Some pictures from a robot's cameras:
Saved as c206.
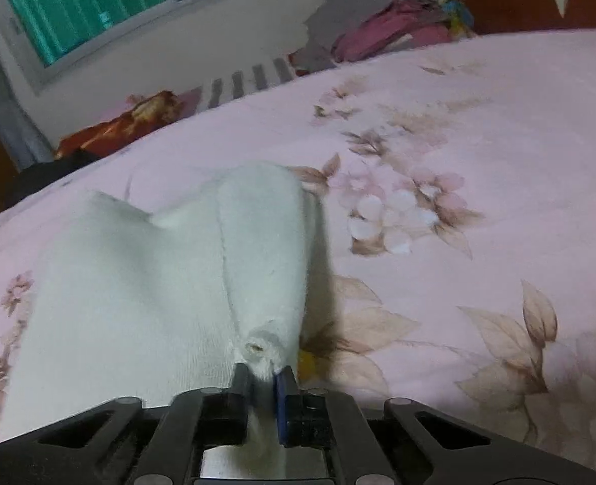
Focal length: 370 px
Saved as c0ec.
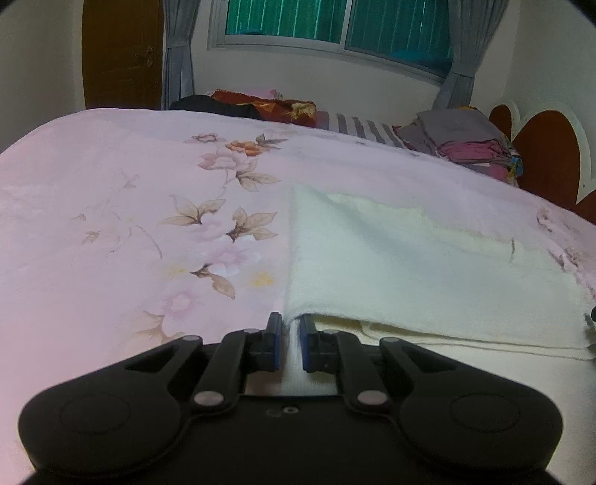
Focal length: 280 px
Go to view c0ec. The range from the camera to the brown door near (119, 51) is 1396mm.
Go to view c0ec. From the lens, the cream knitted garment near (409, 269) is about 201mm away.
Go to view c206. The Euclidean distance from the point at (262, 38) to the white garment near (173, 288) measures 1838mm.
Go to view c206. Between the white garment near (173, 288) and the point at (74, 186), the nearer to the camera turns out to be the white garment near (173, 288).
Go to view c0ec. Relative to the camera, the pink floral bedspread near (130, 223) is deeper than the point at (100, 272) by 45mm.
